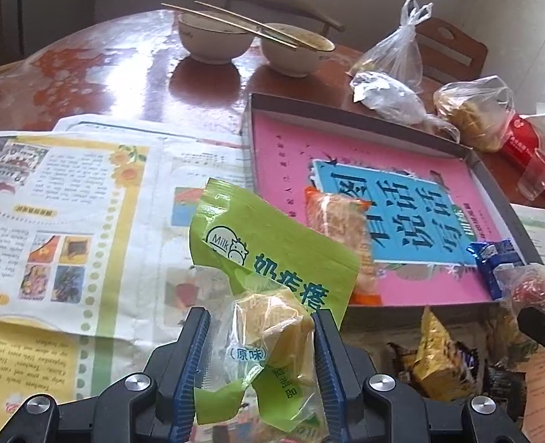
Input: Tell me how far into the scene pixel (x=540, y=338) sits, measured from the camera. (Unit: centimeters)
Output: 15.2 centimeters.
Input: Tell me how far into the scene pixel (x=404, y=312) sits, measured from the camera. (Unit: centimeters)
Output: 19.6 centimeters.
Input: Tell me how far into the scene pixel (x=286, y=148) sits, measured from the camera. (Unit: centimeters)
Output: 31.5 centimeters.
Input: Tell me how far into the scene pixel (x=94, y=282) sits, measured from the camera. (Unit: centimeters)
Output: 18.7 centimeters.
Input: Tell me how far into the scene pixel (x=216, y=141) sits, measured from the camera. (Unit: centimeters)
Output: 31.8 centimeters.
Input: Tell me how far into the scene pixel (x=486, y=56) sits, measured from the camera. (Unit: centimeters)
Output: 109.3 centimeters.
